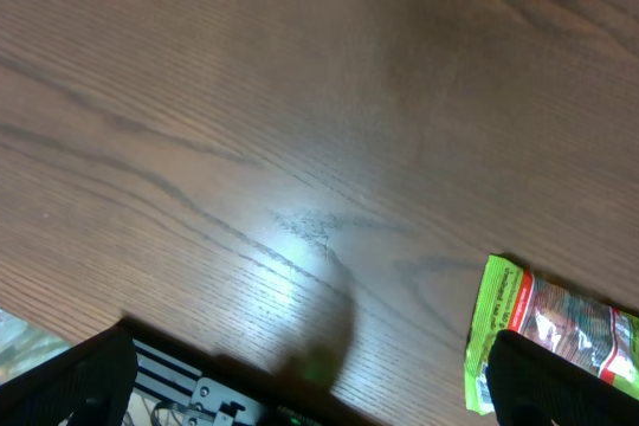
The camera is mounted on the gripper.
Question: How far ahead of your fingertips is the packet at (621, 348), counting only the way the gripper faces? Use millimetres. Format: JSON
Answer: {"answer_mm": 147}

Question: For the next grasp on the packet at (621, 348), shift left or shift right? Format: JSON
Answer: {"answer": "right"}

